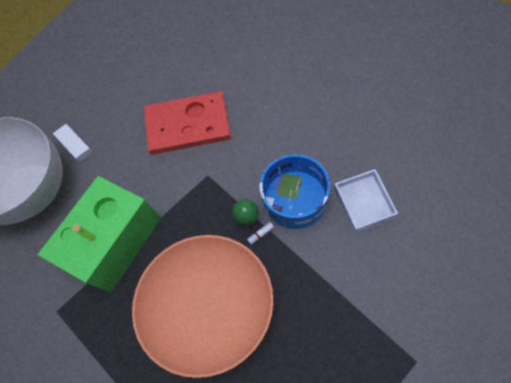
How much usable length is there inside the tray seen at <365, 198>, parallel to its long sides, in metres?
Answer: 0.076 meters
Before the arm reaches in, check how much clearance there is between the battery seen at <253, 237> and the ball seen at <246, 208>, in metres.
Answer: 0.014 meters
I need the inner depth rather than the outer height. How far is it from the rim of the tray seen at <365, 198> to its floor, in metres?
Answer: 0.015 meters
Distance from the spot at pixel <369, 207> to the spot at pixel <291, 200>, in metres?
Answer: 0.122 meters
